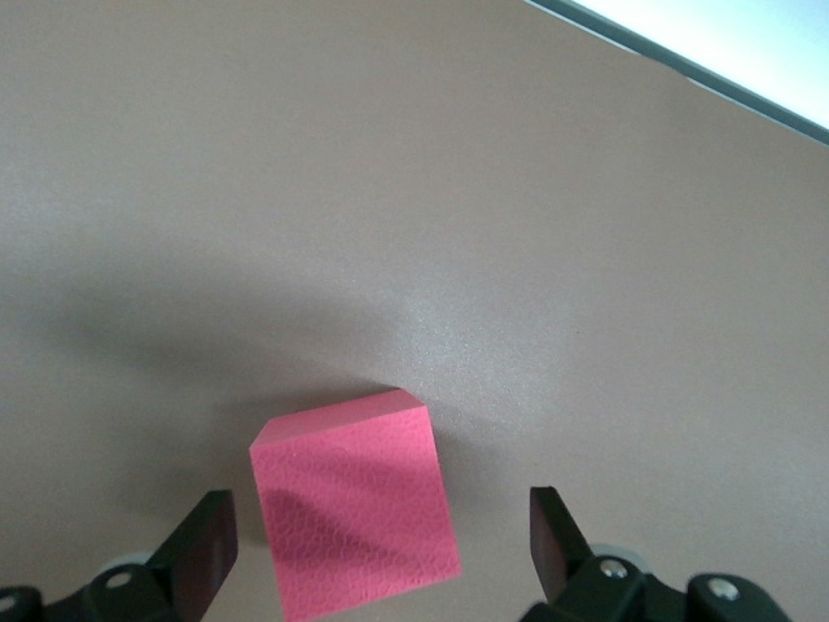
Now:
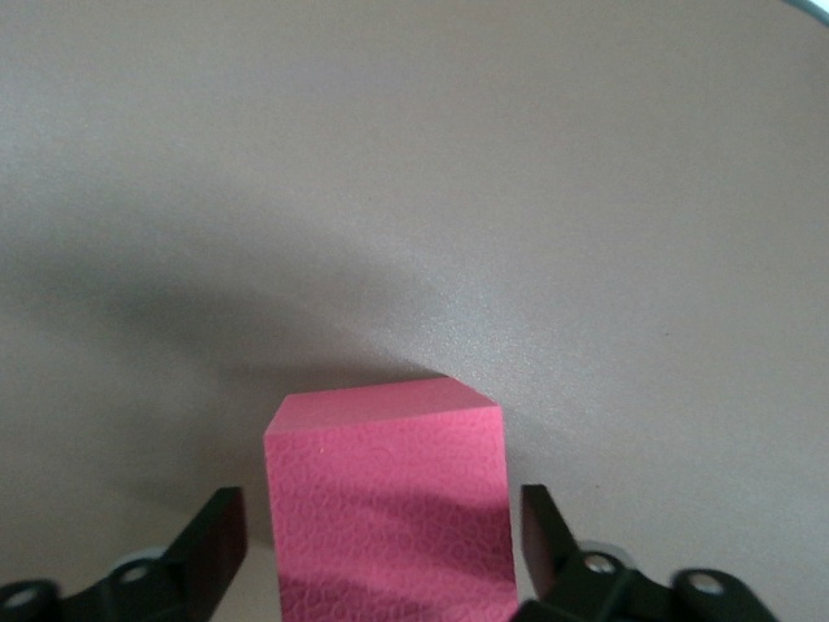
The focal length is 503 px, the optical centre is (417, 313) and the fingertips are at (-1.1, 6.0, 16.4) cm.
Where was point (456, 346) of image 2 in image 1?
[404, 363]
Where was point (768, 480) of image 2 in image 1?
[679, 442]
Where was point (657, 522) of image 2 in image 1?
[589, 488]
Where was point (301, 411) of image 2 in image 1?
[279, 428]
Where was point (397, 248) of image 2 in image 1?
[346, 289]
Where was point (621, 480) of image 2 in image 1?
[554, 456]
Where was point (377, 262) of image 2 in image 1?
[332, 302]
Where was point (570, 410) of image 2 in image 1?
[505, 404]
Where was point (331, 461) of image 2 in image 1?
[302, 461]
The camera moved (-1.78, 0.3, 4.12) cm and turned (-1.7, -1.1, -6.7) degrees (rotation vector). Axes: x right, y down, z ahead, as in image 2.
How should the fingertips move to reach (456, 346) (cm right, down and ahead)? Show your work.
In image 1: (404, 363)
Lens distortion: small
Without the rotation = (404, 363) rotated by (1.7, 1.1, 6.7) degrees = (409, 347)
Shift in x = 409 - 456 = -47 px
Pixels from centre = 409 - 417 = -8 px
Depth = (focal length · move right - pixels from centre · move ahead) / shift = (503 · (-1.78) - (-8) · 4.12) / (-47) = (-895.34 - (-32.96)) / (-47) = -862.38 / (-47) = 18.3 cm
Right of the camera = (x - centre x) · depth / focal length = (456 - 417) · 18.3 / 503 = 1.4 cm
Down from the camera = (y - centre y) · depth / focal length = (346 - 313) · 18.3 / 503 = 1.2 cm
From the fingertips = (right, down, depth) - fingertips = (1.4, 1.2, 18.3) - (-1.1, 6.0, 16.4) = (2.5, -4.8, 1.9) cm
Would closing now pinch that exact spot? no
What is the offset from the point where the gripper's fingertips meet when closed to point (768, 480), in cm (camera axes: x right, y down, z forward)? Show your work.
In image 1: (679, 442)
Lens distortion: small
Without the rotation = (679, 442) rotated by (1.7, 1.1, 6.7) degrees = (673, 458)
Shift in x = 673 - 768 = -95 px
Pixels from centre = 673 - 417 = 256 px
Depth = (focal length · move right - pixels from centre · move ahead) / shift = (503 · (-1.78) - 256 · 4.12) / (-95) = (-895.34 - 1054.72) / (-95) = -1950.06 / (-95) = 20.5 cm
Right of the camera ≈ 14.5 cm
Down from the camera ≈ 6.9 cm
From the fingertips = (right, down, depth) - fingertips = (14.5, 6.9, 20.5) - (-1.1, 6.0, 16.4) = (15.6, 0.9, 4.1) cm
Would closing now pinch that exact spot? no
